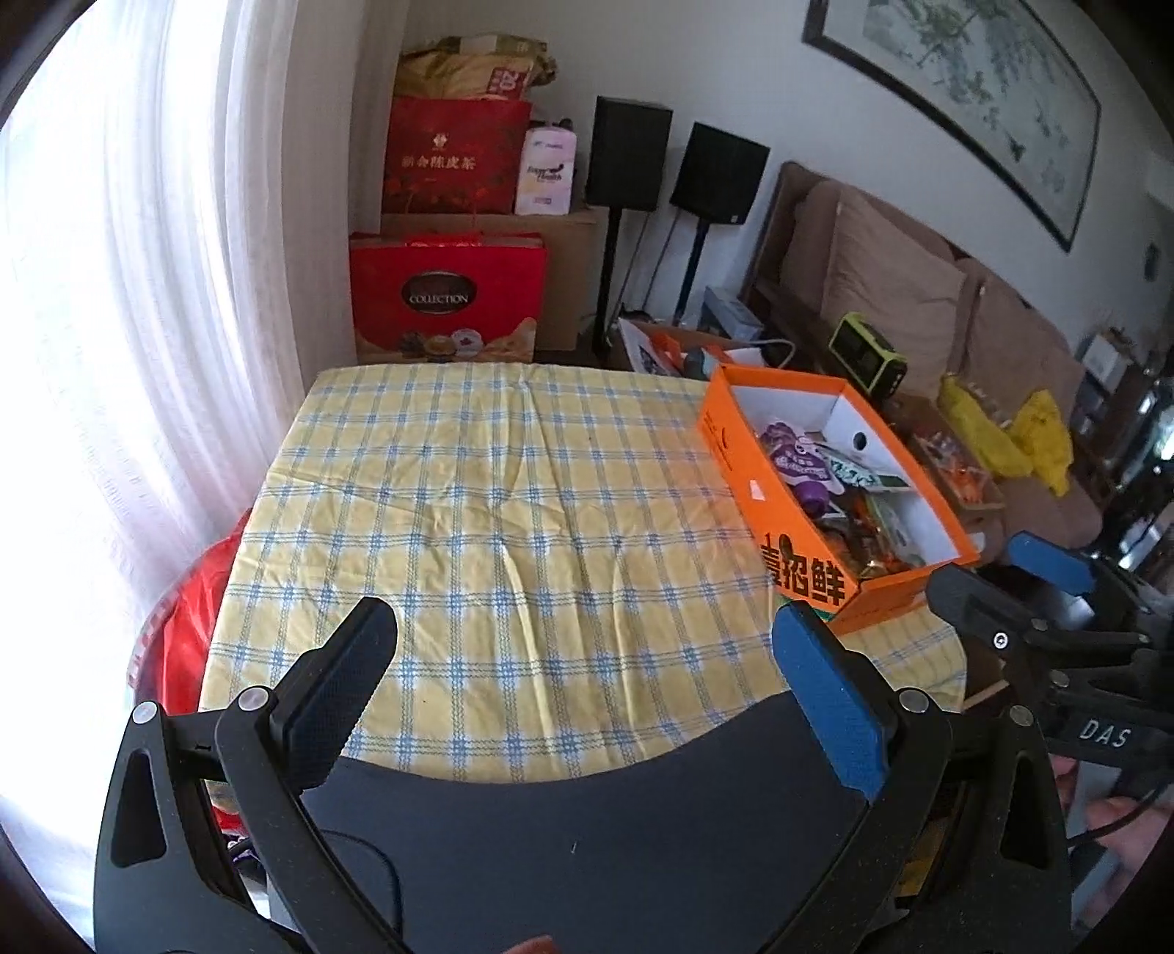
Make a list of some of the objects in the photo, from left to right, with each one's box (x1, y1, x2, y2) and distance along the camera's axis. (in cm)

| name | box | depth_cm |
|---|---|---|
| red collection gift box | [351, 233, 547, 364] | 65.3 |
| red collection gift box | [383, 98, 532, 214] | 57.4 |
| black speaker | [586, 97, 673, 213] | 67.1 |
| black speaker | [671, 123, 770, 225] | 78.8 |
| orange cardboard box | [699, 366, 979, 636] | 42.7 |
| purple snack package | [759, 421, 844, 518] | 35.4 |
| green digital clock | [830, 313, 908, 404] | 61.8 |

